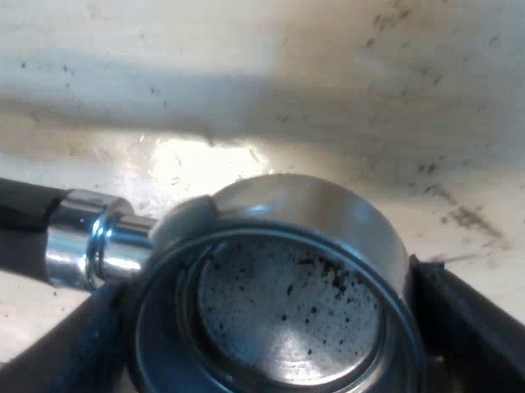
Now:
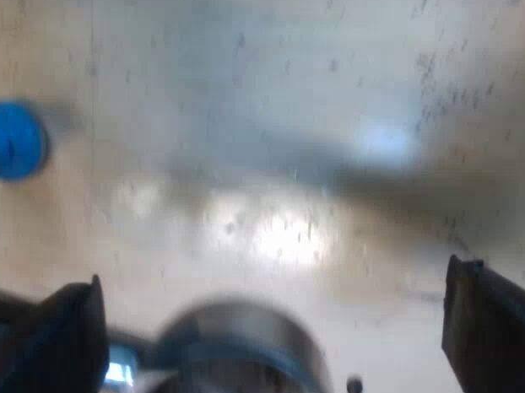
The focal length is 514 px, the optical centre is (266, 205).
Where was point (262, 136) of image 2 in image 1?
[154, 80]
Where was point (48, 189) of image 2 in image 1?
out of view
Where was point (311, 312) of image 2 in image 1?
hidden
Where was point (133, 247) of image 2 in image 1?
hidden
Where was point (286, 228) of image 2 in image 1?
hidden
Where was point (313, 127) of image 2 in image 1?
[223, 58]
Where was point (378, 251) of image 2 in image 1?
hidden
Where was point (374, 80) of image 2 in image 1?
out of view
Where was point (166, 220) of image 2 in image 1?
hidden
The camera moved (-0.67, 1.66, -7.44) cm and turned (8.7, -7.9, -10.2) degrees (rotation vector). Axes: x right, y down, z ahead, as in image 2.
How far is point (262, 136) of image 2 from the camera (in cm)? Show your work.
Same point in image 1: (154, 80)
Lens distortion: small
With the camera's turn undone = (154, 80) rotated by (-8.7, 7.9, 10.2) degrees = (244, 151)
Disparity in x = 244 - 262 = -18 px
Pixels from centre = 244 - 266 = -22 px
Depth = (focal length × move right - pixels from centre × move ahead) / disparity = (514 × (-0.67) - (-22) × (-7.44)) / (-18) = (-344.38 - 163.68) / (-18) = -508.06 / (-18) = 28.2 cm
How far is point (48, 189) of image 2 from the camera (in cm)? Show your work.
Same point in image 1: out of view, so can't triangulate
Estimated depth ≈ 33.4 cm
